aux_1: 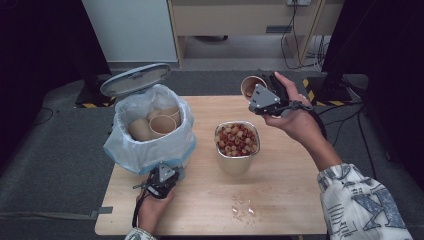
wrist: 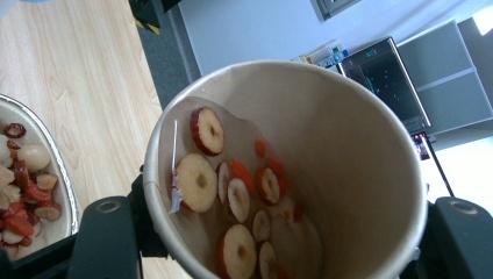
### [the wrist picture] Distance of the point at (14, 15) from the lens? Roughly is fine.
0.3 meters

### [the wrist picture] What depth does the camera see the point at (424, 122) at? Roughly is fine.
1.5 meters

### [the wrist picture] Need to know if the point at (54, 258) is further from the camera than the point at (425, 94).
no

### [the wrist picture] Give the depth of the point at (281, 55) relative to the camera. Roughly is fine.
1.4 meters

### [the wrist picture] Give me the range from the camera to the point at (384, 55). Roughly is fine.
1.6 meters

